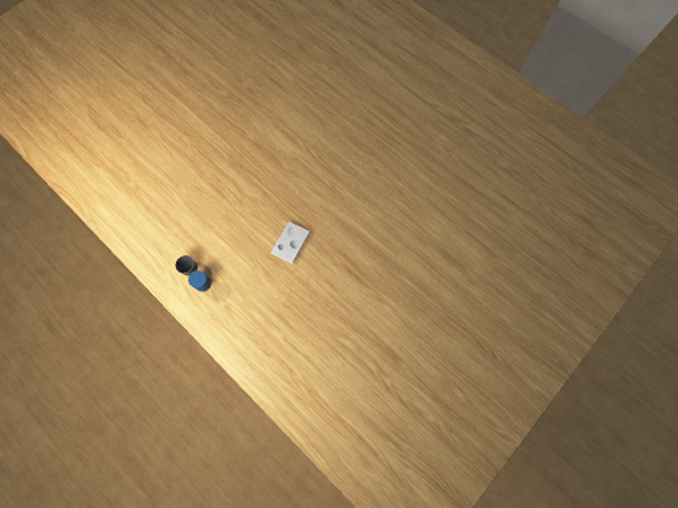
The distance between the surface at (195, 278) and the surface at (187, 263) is 7.6 cm.
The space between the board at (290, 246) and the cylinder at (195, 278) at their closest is 16.3 cm.
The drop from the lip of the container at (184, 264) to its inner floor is 3.3 cm.
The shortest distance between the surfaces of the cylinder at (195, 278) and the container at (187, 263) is 1.1 cm.
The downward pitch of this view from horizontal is 73°.
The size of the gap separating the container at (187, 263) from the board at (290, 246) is 18.6 cm.
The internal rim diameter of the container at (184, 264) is 4.3 cm.
